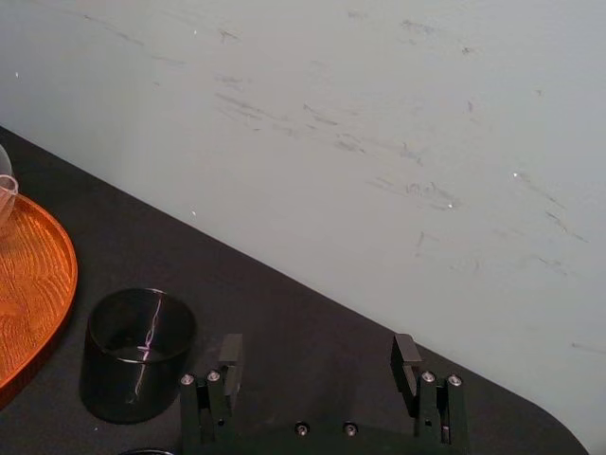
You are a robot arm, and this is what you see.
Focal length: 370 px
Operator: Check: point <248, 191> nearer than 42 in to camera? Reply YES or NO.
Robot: YES
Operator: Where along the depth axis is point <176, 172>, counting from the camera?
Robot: Measured from the camera, point <176, 172> is 18 in away.
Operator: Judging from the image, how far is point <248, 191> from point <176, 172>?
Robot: The distance from point <248, 191> to point <176, 172> is 4 in.
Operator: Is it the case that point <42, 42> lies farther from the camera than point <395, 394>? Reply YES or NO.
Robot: YES
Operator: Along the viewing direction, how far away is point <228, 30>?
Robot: The camera is separated from point <228, 30> by 15 in.
